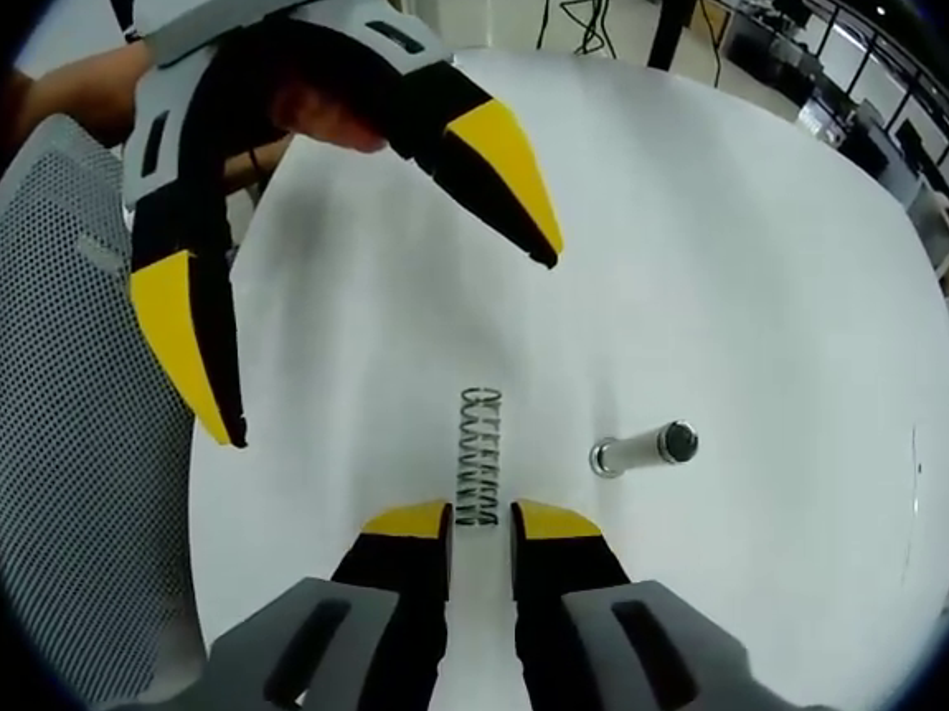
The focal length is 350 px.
1. I'd like to know the width of the spring. I need it in meters. Answer in JSON.
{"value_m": 0.016}
2. Estimate the distance between the camera and the short metal pin. I need it in meters. Answer in JSON.
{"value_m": 0.086}
3. Range to the spring, in meters? Answer in JSON.
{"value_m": 0.134}
